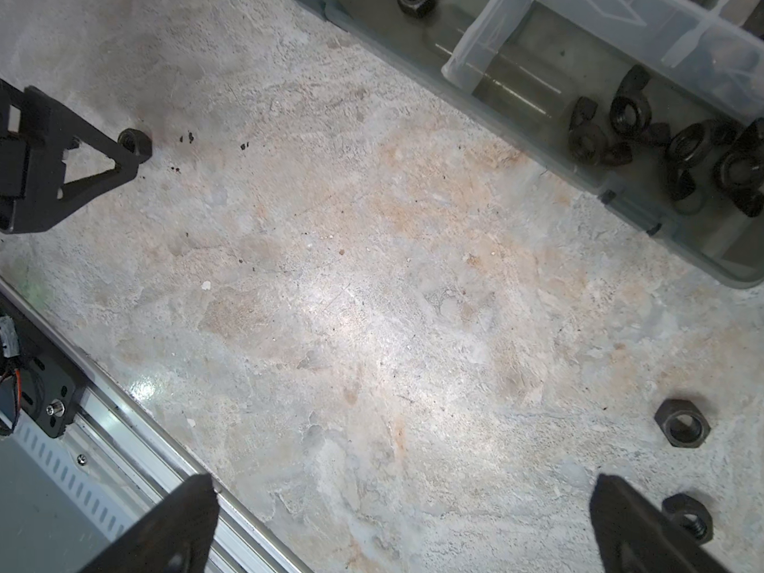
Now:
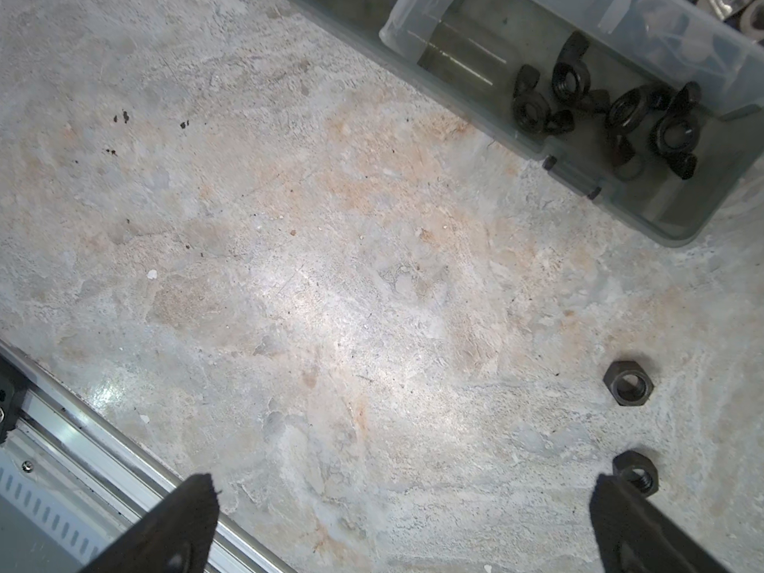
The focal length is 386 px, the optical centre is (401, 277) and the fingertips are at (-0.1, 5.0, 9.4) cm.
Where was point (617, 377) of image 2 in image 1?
[670, 416]
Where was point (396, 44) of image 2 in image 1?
[455, 78]
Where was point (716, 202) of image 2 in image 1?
out of view
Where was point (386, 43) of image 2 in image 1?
[447, 77]
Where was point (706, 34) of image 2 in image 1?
out of view
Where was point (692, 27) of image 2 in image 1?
[762, 64]
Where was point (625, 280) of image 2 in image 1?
[681, 316]
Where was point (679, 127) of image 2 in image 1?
[745, 163]
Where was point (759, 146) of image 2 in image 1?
out of view
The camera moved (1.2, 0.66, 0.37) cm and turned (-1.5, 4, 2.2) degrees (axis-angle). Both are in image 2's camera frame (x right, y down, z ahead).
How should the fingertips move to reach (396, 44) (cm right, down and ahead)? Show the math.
Match in image 1: (455, 78)
Lens distortion: small, but non-square pixels can throw off triangulation
Depth ~ 17.5 cm
Right of the camera ~ -0.2 cm
Down from the camera ~ -9.9 cm
Offset = (right, down, depth) - fingertips = (-0.2, -9.9, 17.5) - (-0.1, 5.0, 9.4) = (-0.1, -14.9, 8.1) cm
Is that point where the fingertips would close? no
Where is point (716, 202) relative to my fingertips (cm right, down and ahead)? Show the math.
Match in image 1: out of view, so can't triangulate
Depth ~ 15.6 cm
Right of the camera = (x - centre x) * depth / focal length = (716 - 401) * 15.6 / 386 = 12.7 cm
Down from the camera = (y - centre y) * depth / focal length = (202 - 277) * 15.6 / 386 = -3.0 cm
Offset = (right, down, depth) - fingertips = (12.7, -3.0, 15.6) - (-0.1, 5.0, 9.4) = (12.8, -8.0, 6.2) cm
Is that point where the fingertips would close? no
